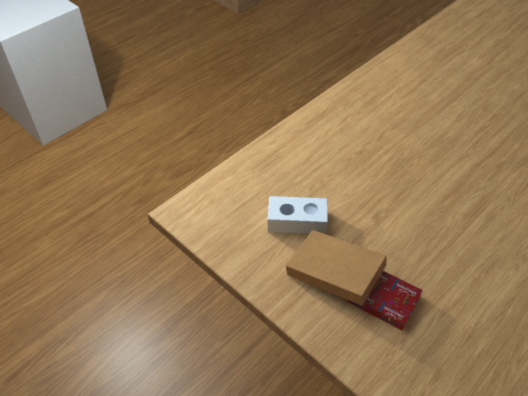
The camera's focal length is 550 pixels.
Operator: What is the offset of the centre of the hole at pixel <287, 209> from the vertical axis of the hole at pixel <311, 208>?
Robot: 5cm
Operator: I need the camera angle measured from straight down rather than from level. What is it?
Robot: 41°
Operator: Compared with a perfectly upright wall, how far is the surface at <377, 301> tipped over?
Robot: 90°
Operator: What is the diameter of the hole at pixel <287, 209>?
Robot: 3cm
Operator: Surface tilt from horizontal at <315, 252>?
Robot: 11°
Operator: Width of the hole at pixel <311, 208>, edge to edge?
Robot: 3cm
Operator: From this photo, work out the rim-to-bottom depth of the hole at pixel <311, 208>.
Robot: 1cm
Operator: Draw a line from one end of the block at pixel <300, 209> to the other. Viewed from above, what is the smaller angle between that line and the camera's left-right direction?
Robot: 3°
